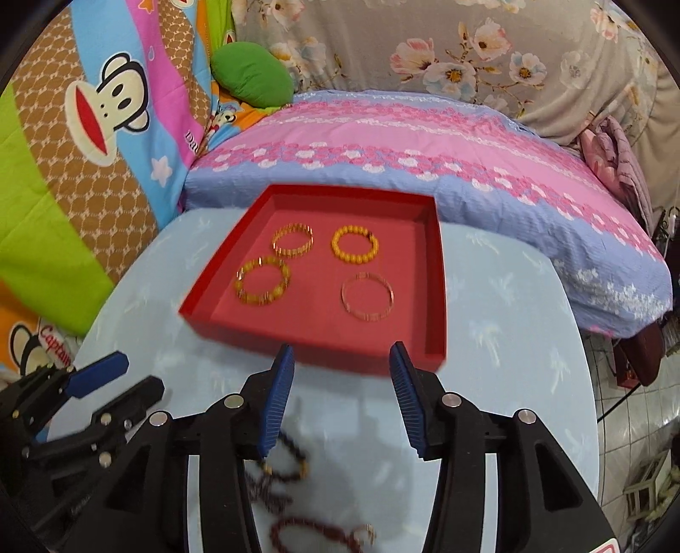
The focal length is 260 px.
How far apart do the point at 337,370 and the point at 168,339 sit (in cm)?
19.7

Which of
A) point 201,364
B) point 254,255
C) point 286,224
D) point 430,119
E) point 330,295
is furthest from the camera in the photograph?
point 430,119

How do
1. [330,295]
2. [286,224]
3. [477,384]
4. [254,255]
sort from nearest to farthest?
1. [477,384]
2. [330,295]
3. [254,255]
4. [286,224]

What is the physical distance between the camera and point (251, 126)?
63.8cm

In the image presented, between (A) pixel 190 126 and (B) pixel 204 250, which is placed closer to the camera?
(B) pixel 204 250

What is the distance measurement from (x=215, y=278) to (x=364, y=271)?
172mm

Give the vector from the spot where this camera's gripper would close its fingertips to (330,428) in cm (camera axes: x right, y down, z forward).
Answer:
(-1.0, 8.1, 6.6)

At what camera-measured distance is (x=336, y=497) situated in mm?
156

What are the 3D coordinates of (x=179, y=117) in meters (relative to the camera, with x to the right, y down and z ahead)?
(-0.350, -0.365, 0.402)

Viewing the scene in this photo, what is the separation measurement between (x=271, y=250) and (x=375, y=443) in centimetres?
26.1

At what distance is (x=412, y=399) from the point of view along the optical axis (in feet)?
0.274

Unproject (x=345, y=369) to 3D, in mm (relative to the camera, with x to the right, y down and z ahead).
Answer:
(4, 73, 223)

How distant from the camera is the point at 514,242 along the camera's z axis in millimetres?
340

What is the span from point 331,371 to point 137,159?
0.464 m

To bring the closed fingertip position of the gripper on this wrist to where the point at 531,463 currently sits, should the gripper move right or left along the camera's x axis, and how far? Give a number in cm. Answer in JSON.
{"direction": "right", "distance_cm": 5.0}

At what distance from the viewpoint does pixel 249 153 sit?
19.26 inches

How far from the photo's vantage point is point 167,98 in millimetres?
357

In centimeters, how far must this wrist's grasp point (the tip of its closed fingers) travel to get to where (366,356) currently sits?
6.7

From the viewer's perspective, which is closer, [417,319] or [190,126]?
[417,319]

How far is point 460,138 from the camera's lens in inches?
22.21

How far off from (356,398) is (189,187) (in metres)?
0.509

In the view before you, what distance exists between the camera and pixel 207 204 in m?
0.475

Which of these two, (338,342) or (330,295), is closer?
(338,342)

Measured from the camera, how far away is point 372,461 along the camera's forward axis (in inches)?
6.89

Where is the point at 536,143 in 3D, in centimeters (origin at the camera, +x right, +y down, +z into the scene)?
(71.4, -52.1, 66.1)

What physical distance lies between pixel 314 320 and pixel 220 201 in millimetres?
350

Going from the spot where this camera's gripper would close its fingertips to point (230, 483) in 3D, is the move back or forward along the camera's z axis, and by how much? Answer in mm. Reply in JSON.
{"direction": "back", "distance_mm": 84}
